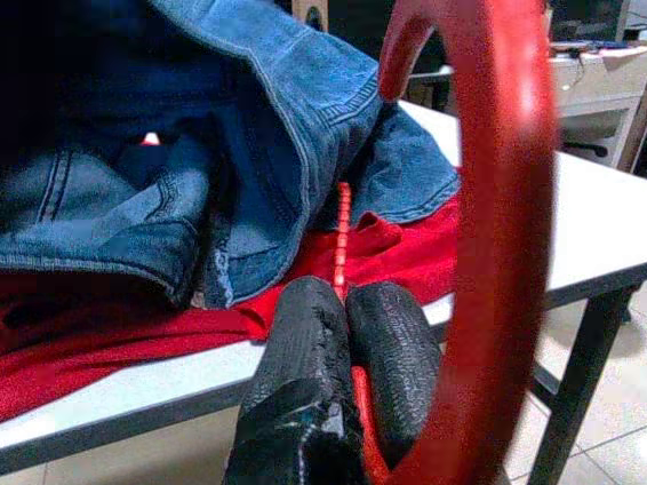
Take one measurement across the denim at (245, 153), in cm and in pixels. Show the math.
Actual size ≈ 28.5 cm
Opposite edges: (20, 153), (440, 153)
Apparent size = 440 − 20 = 420 px
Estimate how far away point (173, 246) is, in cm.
22.6
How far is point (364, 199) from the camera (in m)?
0.326
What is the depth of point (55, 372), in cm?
20.0
